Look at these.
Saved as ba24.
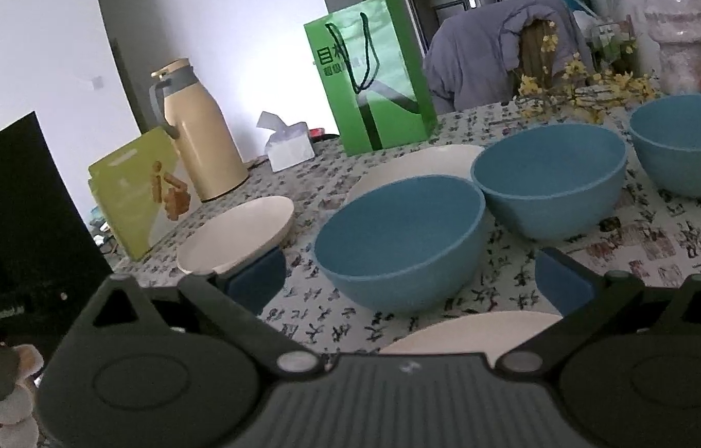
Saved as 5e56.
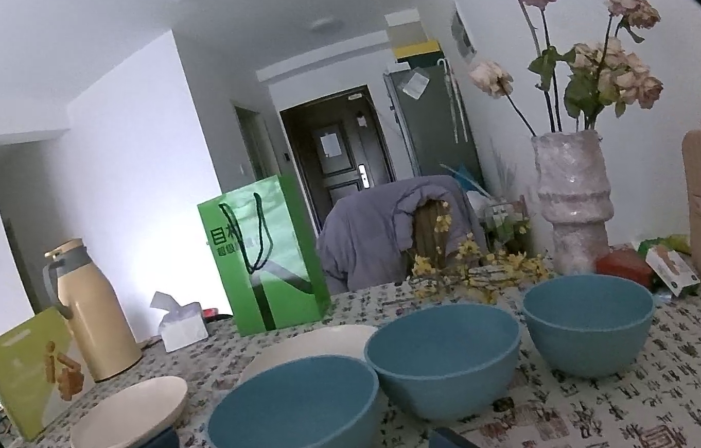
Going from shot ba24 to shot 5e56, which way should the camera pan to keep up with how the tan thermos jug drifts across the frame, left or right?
Left.
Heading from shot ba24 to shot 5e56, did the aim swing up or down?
Up.
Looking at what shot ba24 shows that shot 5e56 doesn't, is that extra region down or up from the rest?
Down.
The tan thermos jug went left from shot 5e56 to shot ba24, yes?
No.
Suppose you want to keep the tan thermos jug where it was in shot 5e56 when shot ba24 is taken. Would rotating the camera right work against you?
No.
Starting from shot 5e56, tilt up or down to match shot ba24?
Down.
